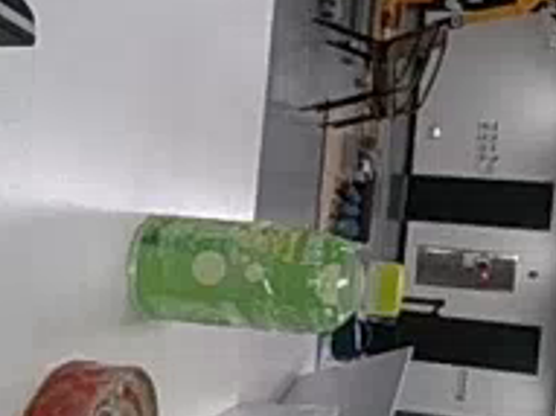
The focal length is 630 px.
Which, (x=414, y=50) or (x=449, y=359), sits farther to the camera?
(x=449, y=359)

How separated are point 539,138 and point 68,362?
437.47 inches

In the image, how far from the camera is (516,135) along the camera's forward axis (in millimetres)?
10507

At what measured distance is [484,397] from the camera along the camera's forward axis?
1035.8 centimetres

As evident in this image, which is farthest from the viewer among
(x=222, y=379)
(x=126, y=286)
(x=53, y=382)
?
(x=222, y=379)

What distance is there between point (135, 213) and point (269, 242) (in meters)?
0.082

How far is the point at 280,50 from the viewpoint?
363.5 cm

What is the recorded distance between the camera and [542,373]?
10085mm

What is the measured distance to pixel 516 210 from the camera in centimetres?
1045.2

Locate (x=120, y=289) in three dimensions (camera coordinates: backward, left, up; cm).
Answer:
(-35.8, 8.7, -4.6)

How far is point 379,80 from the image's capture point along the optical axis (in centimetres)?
392.7

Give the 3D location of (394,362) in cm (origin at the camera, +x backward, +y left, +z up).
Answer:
(-114.2, -21.7, -28.7)

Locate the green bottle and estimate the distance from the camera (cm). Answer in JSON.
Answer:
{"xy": [245, 277], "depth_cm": 34.2}

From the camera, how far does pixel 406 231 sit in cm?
1101.4

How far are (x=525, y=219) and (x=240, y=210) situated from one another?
35.166 ft

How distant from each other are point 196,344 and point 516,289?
35.362 feet

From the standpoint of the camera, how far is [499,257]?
412.29 inches

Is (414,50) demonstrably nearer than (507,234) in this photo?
Yes
